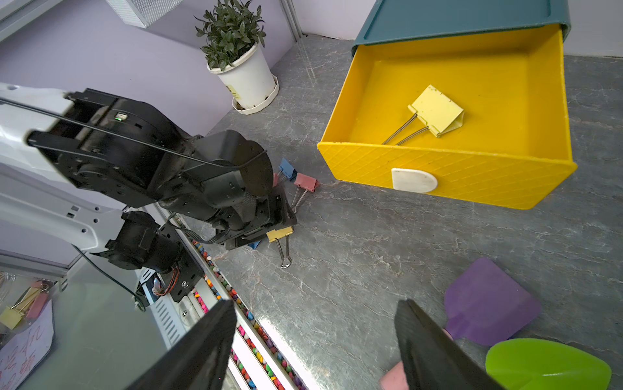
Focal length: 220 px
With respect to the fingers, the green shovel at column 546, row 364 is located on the right.
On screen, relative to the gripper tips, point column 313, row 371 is lower.
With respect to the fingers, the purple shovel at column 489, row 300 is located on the right.
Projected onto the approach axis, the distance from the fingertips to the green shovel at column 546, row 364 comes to 69 millimetres.
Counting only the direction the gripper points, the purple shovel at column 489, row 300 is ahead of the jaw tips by 123 millimetres.
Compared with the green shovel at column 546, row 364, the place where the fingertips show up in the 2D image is higher.
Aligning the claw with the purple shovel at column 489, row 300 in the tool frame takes 216 millimetres right and 146 millimetres down.
